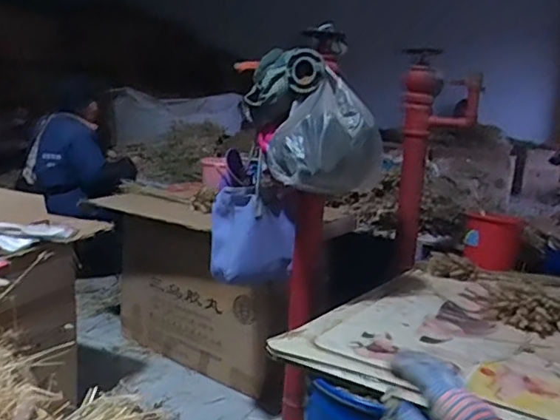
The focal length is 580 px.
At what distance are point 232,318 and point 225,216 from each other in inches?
20.21

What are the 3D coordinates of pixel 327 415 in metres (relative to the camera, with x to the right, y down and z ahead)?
(0.092, 0.402, 1.126)

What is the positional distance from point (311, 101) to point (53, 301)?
92.1cm

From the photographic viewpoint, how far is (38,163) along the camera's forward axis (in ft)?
9.041

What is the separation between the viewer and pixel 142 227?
2140 millimetres

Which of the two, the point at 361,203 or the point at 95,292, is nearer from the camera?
the point at 361,203

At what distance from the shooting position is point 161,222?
206.1cm

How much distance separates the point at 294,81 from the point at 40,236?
30.47 inches

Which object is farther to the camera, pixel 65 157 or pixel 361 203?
pixel 65 157

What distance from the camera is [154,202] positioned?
2245mm

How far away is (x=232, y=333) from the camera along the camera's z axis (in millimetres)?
1980

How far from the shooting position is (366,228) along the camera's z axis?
2419 mm

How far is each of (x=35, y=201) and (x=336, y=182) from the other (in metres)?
0.985

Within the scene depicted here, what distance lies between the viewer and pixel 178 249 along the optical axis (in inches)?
80.69

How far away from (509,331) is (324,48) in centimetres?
88.4

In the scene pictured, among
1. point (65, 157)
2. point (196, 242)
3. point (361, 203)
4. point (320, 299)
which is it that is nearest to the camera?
point (320, 299)

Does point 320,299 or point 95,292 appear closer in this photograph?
point 320,299

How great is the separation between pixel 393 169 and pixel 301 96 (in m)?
1.235

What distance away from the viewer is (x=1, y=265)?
1373 mm

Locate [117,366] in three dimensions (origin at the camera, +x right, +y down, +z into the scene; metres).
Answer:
(-0.615, 0.591, 2.182)

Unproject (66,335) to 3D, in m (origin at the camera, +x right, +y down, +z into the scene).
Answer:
(-0.635, 0.374, 1.721)

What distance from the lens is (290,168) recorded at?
138.6cm

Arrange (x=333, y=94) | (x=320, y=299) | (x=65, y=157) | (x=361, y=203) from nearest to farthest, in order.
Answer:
(x=333, y=94) < (x=320, y=299) < (x=361, y=203) < (x=65, y=157)
